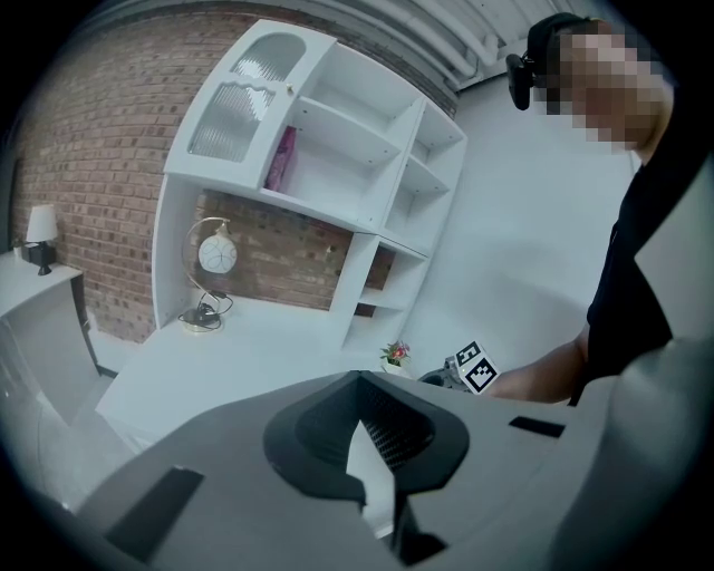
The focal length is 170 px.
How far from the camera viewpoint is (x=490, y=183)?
25.45 inches

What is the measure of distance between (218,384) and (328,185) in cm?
82.8

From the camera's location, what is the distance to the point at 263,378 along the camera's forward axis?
0.44 metres

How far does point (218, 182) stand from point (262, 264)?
0.44 metres

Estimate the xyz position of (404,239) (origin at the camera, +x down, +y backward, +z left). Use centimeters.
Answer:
(-18.7, -63.7, -18.4)

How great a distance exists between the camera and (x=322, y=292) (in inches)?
36.28

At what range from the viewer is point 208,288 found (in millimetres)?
659

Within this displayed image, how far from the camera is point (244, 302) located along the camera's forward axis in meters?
0.68

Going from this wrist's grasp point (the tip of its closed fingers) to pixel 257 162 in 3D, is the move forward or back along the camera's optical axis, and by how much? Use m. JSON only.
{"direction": "forward", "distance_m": 0.242}

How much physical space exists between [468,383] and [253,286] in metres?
0.90

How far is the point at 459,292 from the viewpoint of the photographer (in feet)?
2.47

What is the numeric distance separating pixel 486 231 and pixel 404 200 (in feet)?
1.47

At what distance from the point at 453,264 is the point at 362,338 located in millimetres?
616

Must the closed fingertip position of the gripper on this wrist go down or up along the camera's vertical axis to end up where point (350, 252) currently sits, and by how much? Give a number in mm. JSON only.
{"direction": "up", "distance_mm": 211}

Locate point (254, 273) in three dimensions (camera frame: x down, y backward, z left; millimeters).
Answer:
(-63, -742, 498)

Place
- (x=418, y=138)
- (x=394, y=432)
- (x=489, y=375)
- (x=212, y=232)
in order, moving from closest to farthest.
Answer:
(x=394, y=432), (x=489, y=375), (x=212, y=232), (x=418, y=138)

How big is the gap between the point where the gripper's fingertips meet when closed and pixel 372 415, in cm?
3.4

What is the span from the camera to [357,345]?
79.5 centimetres

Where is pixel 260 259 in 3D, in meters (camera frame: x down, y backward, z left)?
(-0.131, -0.732, 0.462)

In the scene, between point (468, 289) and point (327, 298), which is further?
point (327, 298)

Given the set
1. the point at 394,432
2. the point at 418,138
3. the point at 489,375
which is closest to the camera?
the point at 394,432

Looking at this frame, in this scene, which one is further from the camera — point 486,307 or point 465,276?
point 465,276

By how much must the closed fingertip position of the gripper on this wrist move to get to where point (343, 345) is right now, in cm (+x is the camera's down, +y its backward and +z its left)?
(21.9, -64.6, 7.6)

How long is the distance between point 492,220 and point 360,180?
0.65 meters

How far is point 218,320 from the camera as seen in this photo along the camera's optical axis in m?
0.55

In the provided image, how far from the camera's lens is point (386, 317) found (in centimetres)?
89.6
